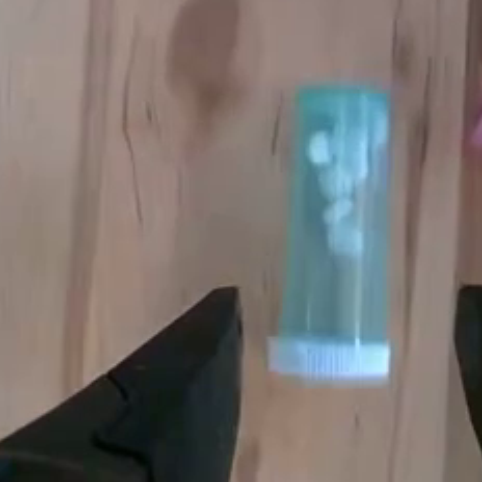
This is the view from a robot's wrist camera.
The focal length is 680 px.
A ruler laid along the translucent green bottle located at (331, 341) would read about 7 centimeters.
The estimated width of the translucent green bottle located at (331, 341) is 2 centimeters.
